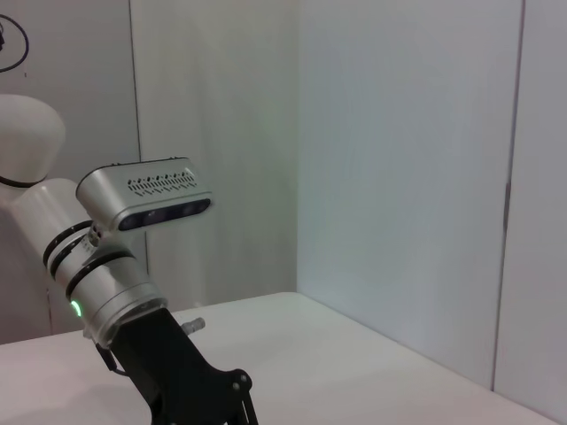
i need the depth for the spot at pixel (x=503, y=228)
In metres, please. Format: JSON Answer: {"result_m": 0.55}
the depth at the spot at pixel (x=16, y=42), in metres? Format: JSON Answer: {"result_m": 1.55}
Tell me if the spot at pixel (x=393, y=54) is farther away than the spot at pixel (x=197, y=261). Format: JSON Answer: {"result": false}
The spot at pixel (x=58, y=13) is how far from the camera, in metres? Format: JSON Answer: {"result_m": 1.62}
The spot at pixel (x=289, y=281) nearer to the lens than the spot at pixel (x=411, y=209)? Format: JSON Answer: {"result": false}
How far would I have to move to get from the spot at pixel (x=503, y=228) to the spot at pixel (x=197, y=261) in a straight line, in metres? Format: JSON Answer: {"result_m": 1.20}
If you stretched a string from the spot at pixel (x=411, y=209) straight to the spot at pixel (x=16, y=42), how long would it be, in metres? Format: JSON Answer: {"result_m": 1.38}
